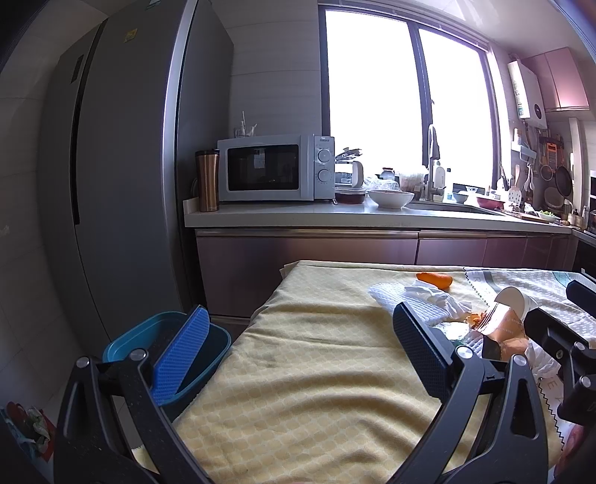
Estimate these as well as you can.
| the point at column 453, row 293 distance to camera (centimetres) | 34 |
| the point at column 338, row 72 vs the point at column 233, row 237 farther | point at column 338, row 72 |
| line length the point at column 453, row 293 to the point at column 354, row 238 (centimetres) | 36 |
| the point at column 239, row 250 camera distance (centimetres) | 68 |
| the point at column 338, row 72 → the point at column 233, row 237 length (centimetres) | 117 |
